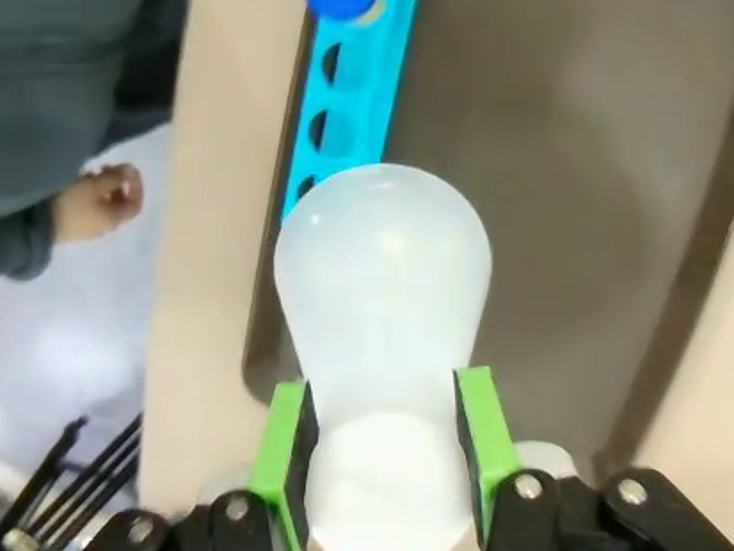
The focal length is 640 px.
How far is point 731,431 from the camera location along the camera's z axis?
0.43 meters

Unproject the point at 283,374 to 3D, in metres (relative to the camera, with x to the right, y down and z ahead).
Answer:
(-0.062, 0.074, 0.475)

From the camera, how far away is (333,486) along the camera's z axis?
125 mm

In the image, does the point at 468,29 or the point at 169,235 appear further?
the point at 169,235

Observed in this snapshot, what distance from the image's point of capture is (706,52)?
343mm

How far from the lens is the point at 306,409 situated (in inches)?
5.50

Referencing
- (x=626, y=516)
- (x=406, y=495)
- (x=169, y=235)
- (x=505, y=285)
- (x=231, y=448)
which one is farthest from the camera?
(x=231, y=448)

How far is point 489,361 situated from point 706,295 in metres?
0.15

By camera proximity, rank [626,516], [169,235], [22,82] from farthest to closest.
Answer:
[169,235]
[22,82]
[626,516]

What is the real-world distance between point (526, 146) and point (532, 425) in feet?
0.65

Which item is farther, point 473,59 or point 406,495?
point 473,59

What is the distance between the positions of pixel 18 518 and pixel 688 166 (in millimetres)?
1569

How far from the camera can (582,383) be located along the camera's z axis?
432mm

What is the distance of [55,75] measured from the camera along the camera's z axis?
35.1 cm

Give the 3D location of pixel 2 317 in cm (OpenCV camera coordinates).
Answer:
(-108.1, 13.8, 171.2)

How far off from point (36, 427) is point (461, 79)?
191.9 centimetres

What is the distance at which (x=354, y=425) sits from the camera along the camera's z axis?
134 millimetres

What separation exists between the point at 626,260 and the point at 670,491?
32.6 cm

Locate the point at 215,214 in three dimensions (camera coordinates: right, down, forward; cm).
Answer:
(-10.7, -4.3, 45.0)

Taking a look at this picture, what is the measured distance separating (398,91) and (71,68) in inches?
8.19

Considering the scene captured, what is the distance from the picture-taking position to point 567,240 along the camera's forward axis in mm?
401

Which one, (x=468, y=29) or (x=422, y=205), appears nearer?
(x=422, y=205)

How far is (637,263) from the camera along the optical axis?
0.40m
